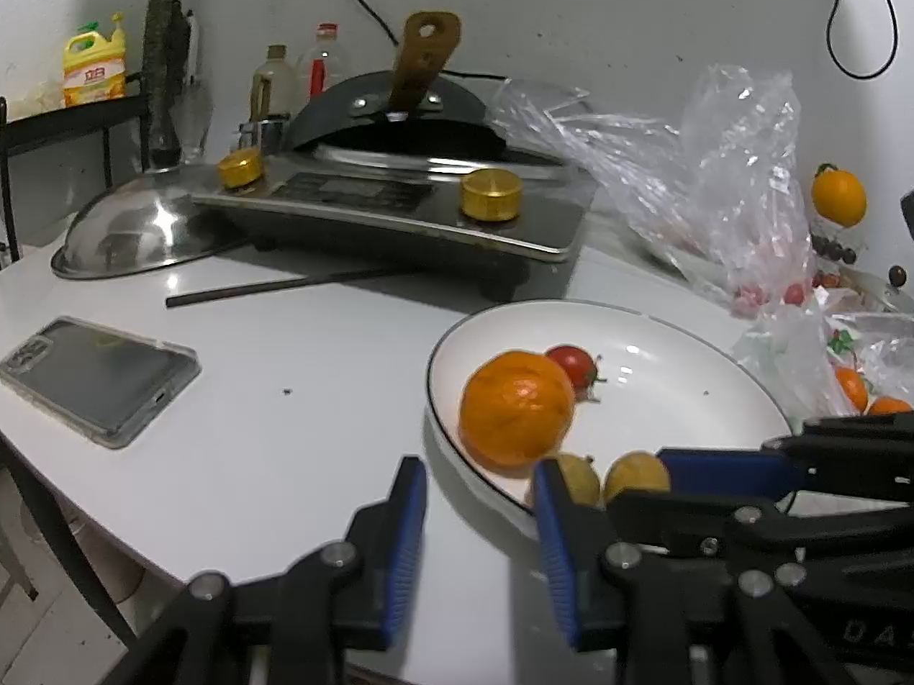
Splitting the image with a vertical line between the large orange mandarin at (515, 414) and the phone, is the large orange mandarin at (515, 414) in the left or right part?
Right

Measuring x from the photo's centre, increasing to the left, is the phone's horizontal error negative or positive?
Positive

